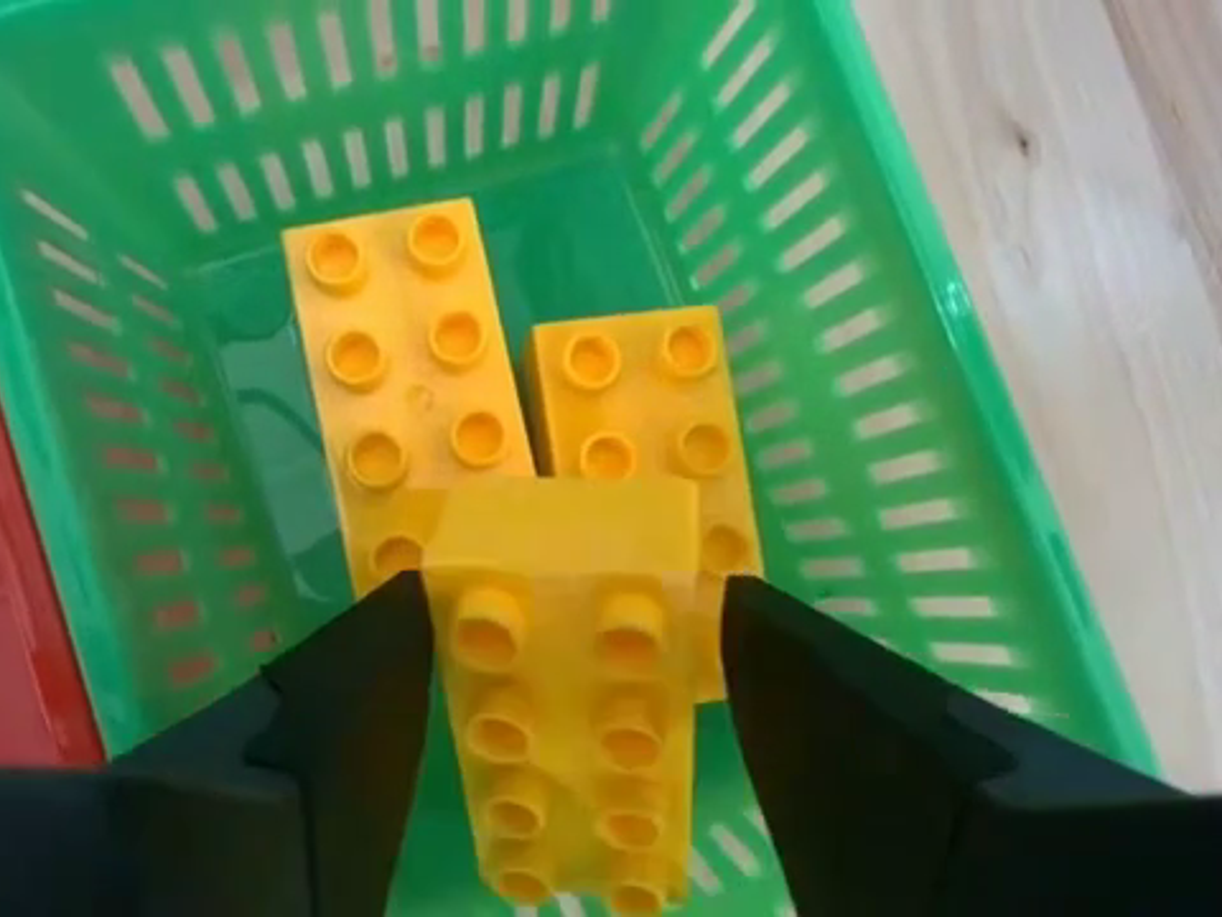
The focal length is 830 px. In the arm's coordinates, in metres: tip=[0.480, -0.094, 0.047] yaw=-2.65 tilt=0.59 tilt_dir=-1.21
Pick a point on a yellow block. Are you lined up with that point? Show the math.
Yellow block: at (558, 556)
Going straight down, the gripper lands at: (582, 610)
Offset right in the image ≈ -0.005 m
Offset up in the image ≈ 0.005 m
Image right, in the arm's axes = (cos(yaw), sin(yaw)) = (cos(-2.65), sin(-2.65)) = (-0.882, -0.472)
Image up, in the arm's axes = (-sin(yaw), cos(yaw)) = (0.472, -0.882)
Move = offset right × image right + offset up × image up = -0.005 × (-0.882, -0.472) + 0.005 × (0.472, -0.882) = (0.007, -0.002) m
Goal = tip + move = (0.480, -0.094) + (0.007, -0.002) = (0.487, -0.096) m
Distance to move = √(0.007² + (-0.002)²) = 0.007 m
Lined up (within 0.02 m)? 0.007 < 0.02, so yes
